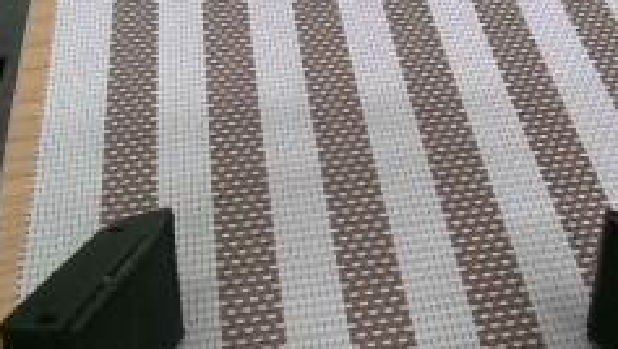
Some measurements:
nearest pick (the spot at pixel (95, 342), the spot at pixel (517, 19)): spot at pixel (95, 342)
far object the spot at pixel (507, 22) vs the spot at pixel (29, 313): spot at pixel (507, 22)
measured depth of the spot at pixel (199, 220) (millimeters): 113
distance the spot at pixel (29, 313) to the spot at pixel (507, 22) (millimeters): 124
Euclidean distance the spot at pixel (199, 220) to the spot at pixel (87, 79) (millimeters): 49
